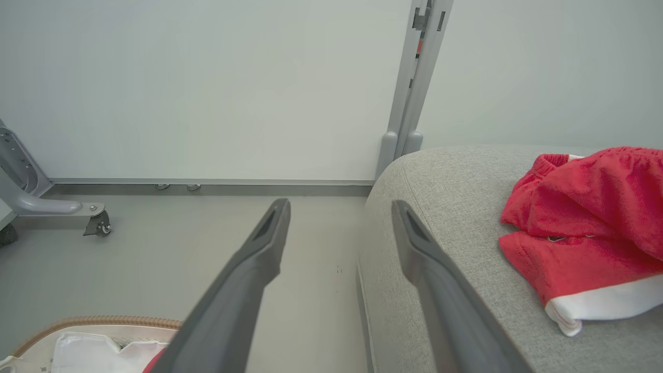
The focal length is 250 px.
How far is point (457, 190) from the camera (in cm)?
30.4
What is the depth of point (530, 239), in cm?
21.3
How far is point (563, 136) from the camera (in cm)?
68.3
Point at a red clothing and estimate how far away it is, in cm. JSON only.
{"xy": [590, 222], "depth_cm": 18.2}
